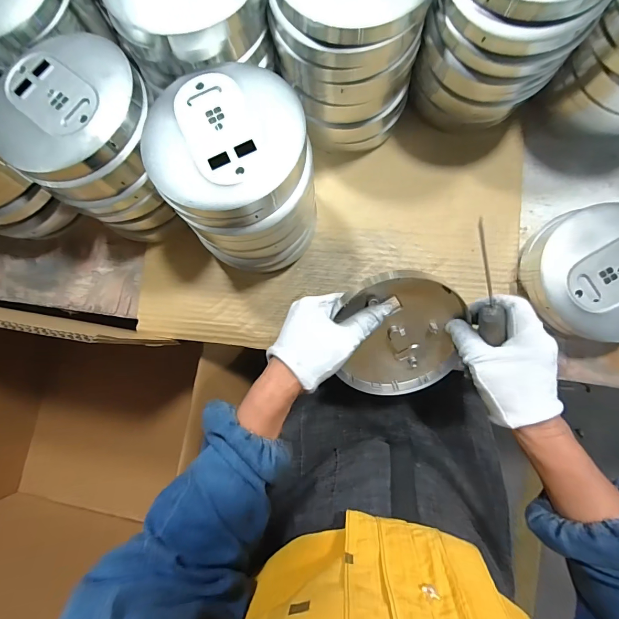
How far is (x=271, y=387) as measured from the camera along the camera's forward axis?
29.9cm

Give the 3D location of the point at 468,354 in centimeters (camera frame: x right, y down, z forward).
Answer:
(14.2, 4.0, 30.7)

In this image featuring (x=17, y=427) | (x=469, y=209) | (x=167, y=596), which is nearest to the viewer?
(x=167, y=596)

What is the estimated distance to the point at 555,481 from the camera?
0.923 feet

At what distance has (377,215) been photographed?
1.366ft

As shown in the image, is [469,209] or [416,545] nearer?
[416,545]

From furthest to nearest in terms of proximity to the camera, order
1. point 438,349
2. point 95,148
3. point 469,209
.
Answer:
point 469,209 > point 438,349 > point 95,148

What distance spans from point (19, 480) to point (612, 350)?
44.36 inches

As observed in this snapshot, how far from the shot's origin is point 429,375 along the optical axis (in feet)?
1.184

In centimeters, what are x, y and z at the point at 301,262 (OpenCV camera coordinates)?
(-1.0, -5.8, 41.9)

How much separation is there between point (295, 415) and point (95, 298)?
29.8cm

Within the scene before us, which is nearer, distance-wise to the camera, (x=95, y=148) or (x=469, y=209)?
(x=95, y=148)

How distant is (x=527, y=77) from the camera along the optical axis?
327 mm

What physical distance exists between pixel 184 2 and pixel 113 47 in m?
0.079

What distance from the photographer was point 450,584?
0.236 metres

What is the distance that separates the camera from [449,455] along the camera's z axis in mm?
426

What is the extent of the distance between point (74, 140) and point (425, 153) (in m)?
0.360

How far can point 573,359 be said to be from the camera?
391 mm

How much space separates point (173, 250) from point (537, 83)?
0.429 metres

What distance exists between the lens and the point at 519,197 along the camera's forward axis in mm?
406

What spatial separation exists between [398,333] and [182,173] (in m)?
0.240

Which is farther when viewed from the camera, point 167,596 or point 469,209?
point 469,209

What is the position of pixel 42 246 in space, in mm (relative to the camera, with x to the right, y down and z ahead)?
(-349, -83, 450)
